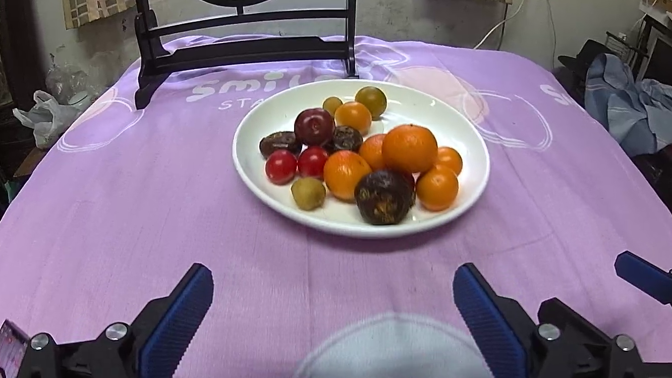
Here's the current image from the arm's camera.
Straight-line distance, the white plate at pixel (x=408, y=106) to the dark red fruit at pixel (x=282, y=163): 20 cm.
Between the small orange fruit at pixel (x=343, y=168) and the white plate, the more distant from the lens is the white plate.
